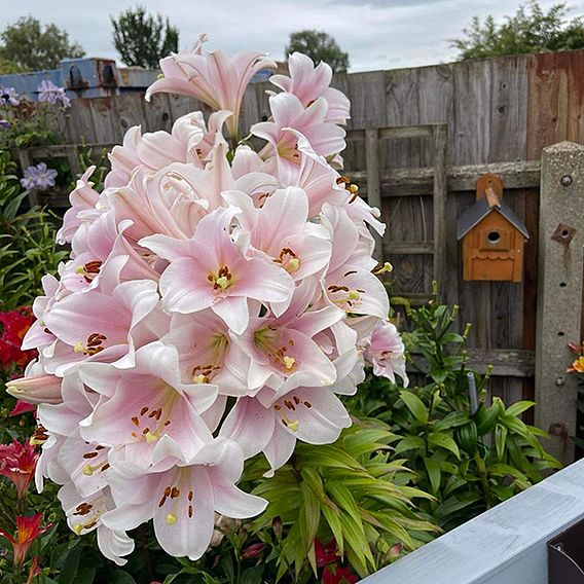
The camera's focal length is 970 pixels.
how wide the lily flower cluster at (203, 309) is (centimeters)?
40.9 centimeters
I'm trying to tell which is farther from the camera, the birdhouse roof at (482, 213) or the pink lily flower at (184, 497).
The birdhouse roof
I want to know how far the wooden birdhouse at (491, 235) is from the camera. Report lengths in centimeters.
223.7 centimeters
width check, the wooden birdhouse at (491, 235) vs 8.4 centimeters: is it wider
Yes
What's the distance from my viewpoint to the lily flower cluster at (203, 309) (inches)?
43.3 inches
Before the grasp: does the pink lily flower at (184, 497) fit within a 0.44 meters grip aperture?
Yes
